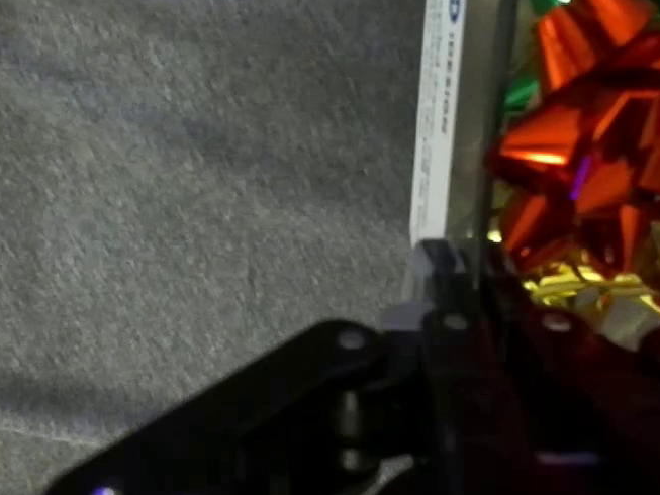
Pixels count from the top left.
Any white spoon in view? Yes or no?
no
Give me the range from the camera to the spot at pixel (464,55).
15.5 cm
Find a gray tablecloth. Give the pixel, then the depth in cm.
(92,199), 25.1 cm
